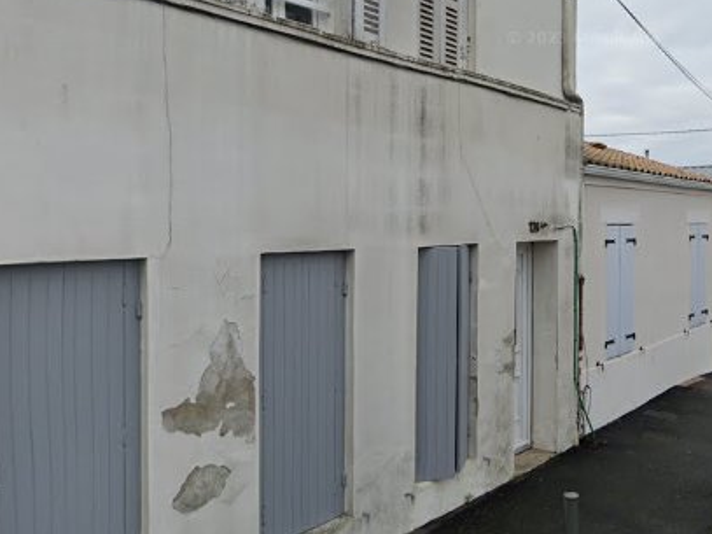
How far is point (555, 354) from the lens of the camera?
7.72 m

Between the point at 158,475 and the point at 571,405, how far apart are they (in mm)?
4967

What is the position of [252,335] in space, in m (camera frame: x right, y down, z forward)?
(-0.59, 0.40, 4.76)

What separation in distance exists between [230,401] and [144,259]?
1006mm

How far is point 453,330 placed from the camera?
643 cm

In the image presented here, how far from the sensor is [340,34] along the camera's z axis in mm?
5370

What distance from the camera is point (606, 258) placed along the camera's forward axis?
8.67m

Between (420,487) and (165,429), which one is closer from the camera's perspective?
(165,429)

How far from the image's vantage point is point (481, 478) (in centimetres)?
682

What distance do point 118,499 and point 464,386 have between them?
125 inches

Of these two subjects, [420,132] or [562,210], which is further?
[562,210]

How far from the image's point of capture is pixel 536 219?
730 centimetres

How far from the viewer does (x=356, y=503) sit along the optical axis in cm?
556

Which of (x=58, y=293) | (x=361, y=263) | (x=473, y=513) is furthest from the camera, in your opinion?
(x=473, y=513)

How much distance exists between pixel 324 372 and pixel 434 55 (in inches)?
110

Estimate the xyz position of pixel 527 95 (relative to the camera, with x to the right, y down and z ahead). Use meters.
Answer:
(1.67, -1.66, 7.08)

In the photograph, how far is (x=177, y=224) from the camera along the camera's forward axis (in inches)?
171

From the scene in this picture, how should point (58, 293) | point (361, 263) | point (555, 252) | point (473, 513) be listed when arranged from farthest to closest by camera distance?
point (555, 252) → point (473, 513) → point (361, 263) → point (58, 293)

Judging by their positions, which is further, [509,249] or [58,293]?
[509,249]

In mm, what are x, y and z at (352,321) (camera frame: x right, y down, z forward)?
(8, 374, 5453)

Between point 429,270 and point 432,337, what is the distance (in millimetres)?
556

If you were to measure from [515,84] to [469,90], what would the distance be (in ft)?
2.76

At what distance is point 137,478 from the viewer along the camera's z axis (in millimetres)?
4387
